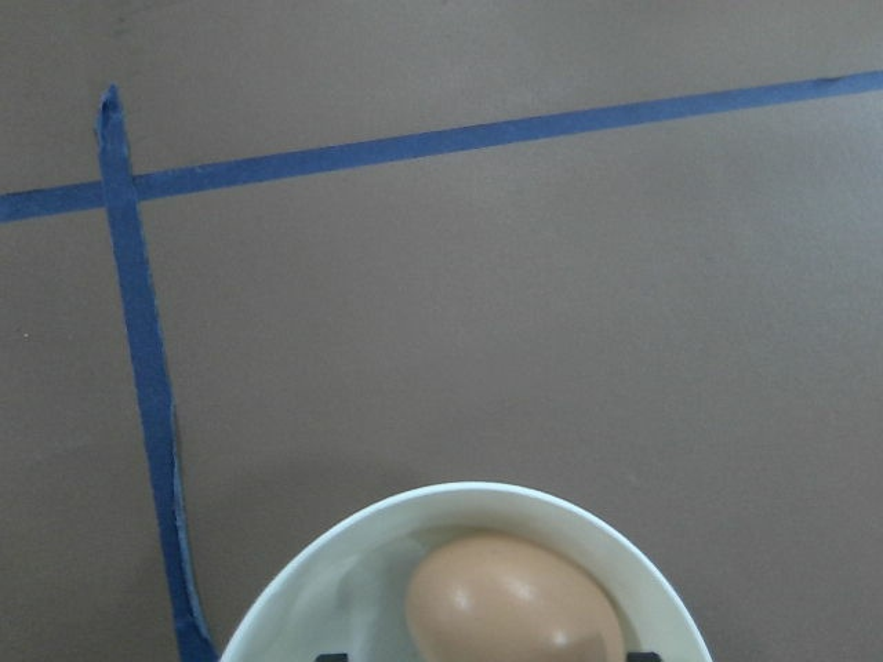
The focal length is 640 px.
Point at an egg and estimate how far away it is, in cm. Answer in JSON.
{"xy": [491, 596], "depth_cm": 15.5}
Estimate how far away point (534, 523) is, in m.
0.167
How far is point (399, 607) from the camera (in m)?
0.173
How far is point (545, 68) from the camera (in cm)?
26.0
